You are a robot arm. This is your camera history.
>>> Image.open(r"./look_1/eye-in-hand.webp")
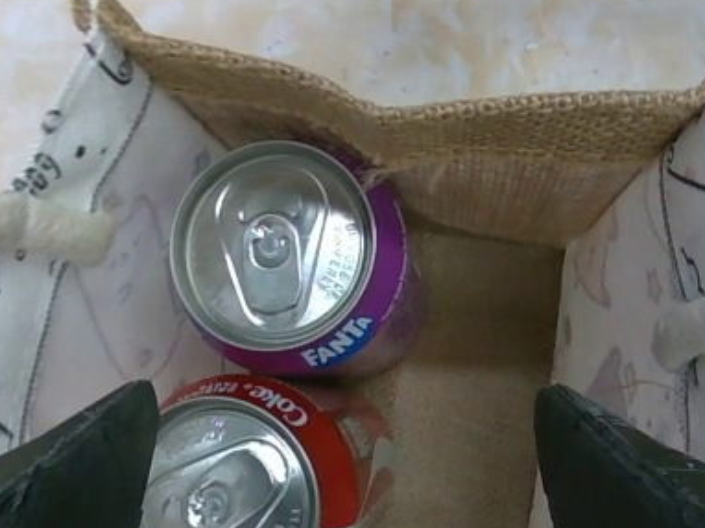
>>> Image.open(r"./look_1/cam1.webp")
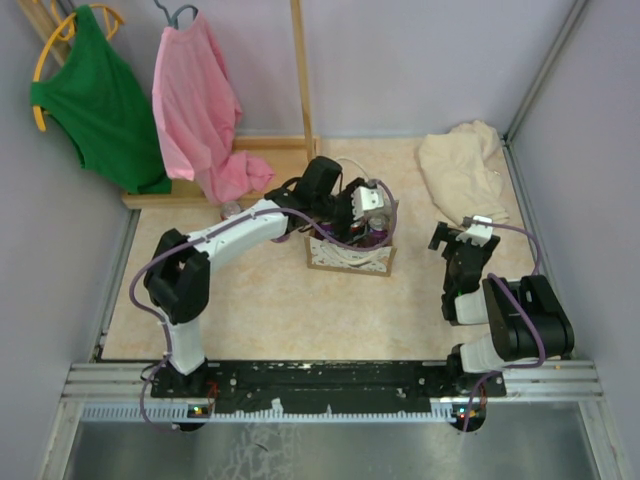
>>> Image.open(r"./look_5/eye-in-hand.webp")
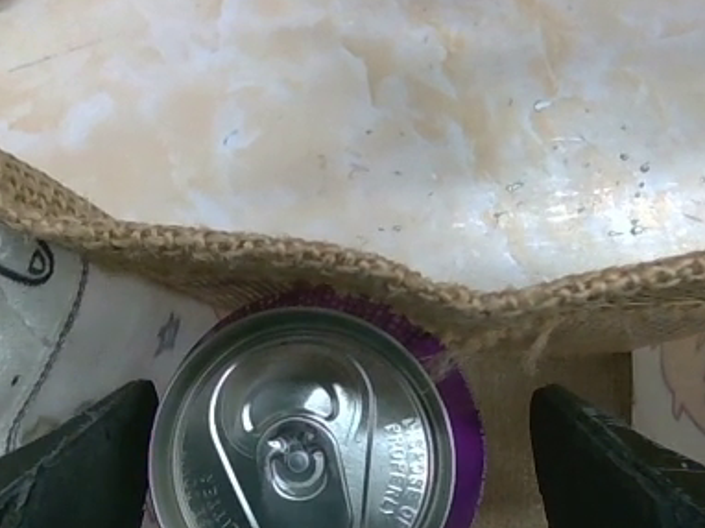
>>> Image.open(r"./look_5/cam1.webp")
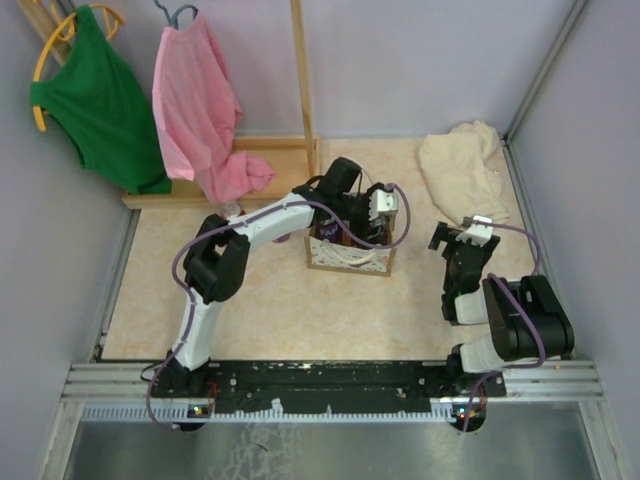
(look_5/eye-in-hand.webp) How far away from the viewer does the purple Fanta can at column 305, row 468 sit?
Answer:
4.6 inches, roughly.
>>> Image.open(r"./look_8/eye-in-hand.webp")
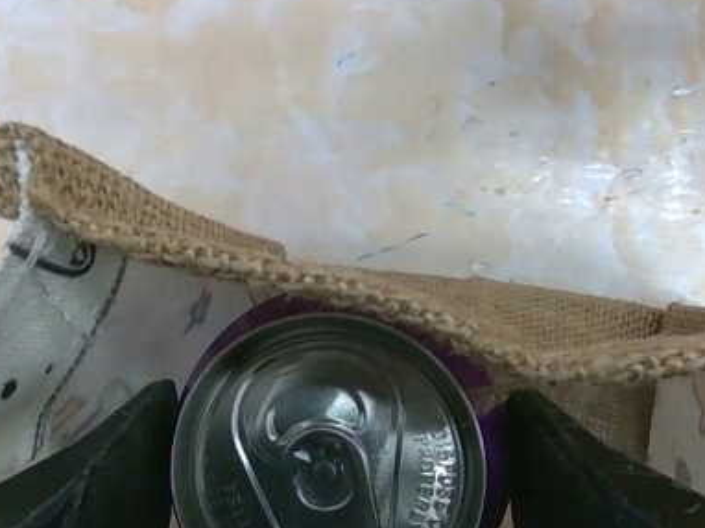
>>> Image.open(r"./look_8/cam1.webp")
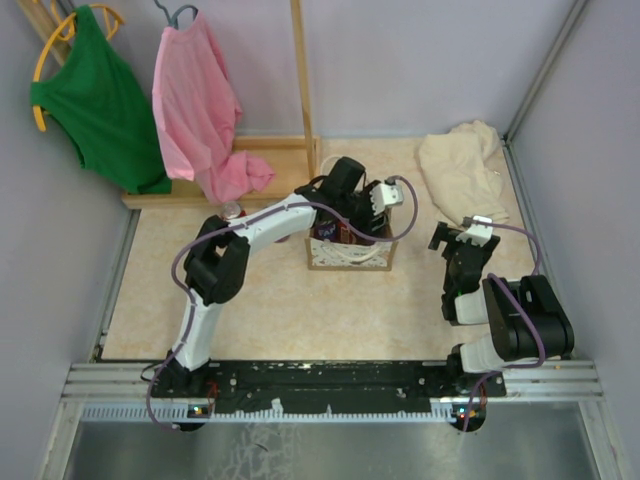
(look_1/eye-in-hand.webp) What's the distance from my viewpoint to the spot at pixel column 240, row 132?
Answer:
The depth is 7.7 inches.
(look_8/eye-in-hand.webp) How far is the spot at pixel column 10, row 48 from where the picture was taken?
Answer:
Roughly 10.5 inches.
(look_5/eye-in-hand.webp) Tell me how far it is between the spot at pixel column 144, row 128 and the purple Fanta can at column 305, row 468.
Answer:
approx 7.2 inches
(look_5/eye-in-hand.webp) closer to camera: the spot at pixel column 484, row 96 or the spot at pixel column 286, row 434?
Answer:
The spot at pixel column 286, row 434 is the nearer one.
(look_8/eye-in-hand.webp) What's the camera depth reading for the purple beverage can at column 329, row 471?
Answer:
About 4.6 inches from the camera.
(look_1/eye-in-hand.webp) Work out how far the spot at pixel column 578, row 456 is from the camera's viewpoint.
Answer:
Roughly 4.8 inches from the viewpoint.
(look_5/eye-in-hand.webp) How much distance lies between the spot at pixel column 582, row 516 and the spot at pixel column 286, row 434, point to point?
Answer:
Estimated: 2.0 inches.
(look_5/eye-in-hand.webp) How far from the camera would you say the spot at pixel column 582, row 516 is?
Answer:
Around 4.6 inches.
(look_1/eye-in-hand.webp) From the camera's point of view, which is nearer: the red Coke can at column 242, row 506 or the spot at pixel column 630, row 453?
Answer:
The spot at pixel column 630, row 453 is closest.
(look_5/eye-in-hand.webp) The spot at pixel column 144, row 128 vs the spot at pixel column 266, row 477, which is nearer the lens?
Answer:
The spot at pixel column 266, row 477 is in front.
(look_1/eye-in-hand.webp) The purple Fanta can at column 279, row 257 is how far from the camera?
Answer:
Somewhere near 7.1 inches.
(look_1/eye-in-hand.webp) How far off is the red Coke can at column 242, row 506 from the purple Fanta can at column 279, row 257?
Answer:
Best guess: 2.4 inches.
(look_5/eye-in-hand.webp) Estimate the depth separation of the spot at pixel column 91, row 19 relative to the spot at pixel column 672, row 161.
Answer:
The spot at pixel column 91, row 19 is farther by 1.6 inches.
